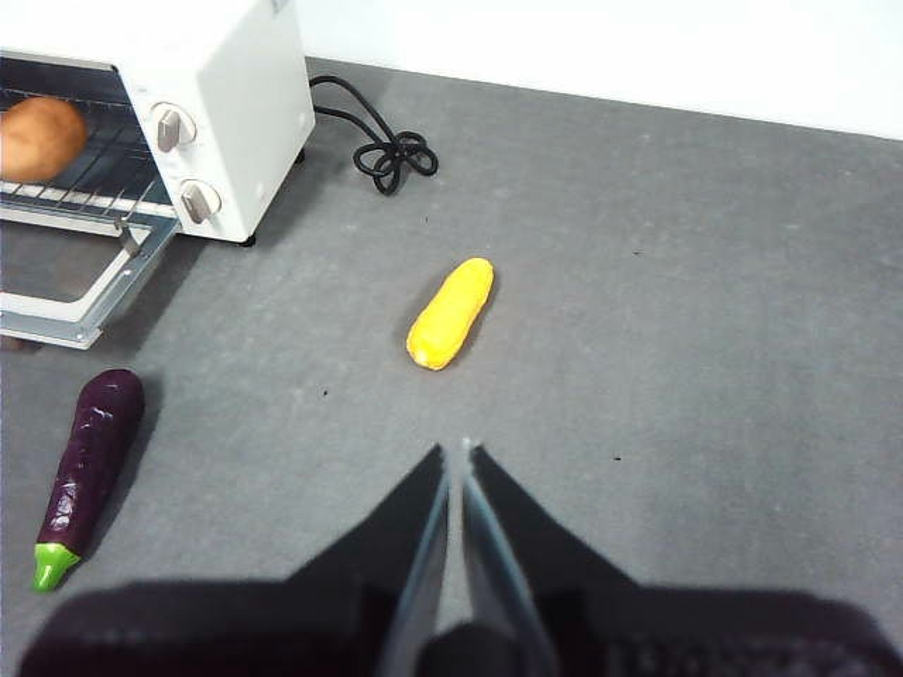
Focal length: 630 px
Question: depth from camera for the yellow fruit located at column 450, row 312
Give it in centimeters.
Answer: The yellow fruit located at column 450, row 312 sits about 54.8 centimeters away.

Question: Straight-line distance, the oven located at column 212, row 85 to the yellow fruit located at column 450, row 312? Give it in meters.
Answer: 0.257 meters or so.

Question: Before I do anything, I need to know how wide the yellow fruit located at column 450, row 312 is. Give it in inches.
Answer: Probably around 1.7 inches.

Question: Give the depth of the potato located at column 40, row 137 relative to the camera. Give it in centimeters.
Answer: It's 53.7 centimeters away.

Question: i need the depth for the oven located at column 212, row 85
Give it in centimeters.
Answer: About 49.1 centimeters from the camera.

